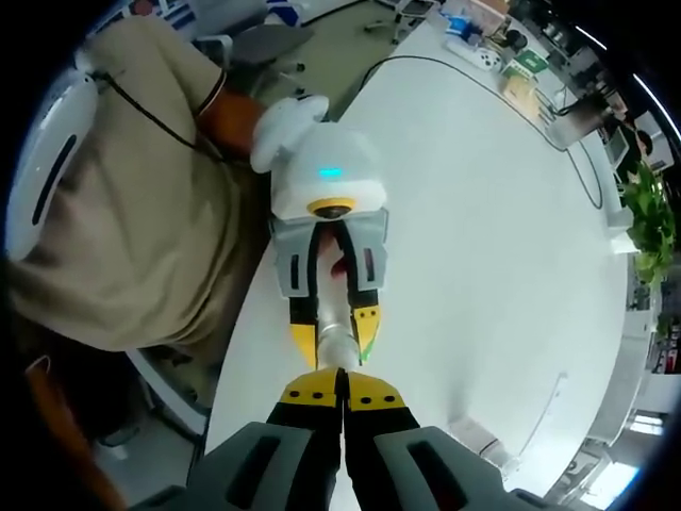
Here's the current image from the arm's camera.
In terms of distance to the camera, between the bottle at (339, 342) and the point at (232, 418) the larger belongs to the point at (232, 418).
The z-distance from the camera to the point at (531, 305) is 10.6in.
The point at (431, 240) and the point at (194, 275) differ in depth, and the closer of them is the point at (194, 275).
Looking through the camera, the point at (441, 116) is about 11.3in away.
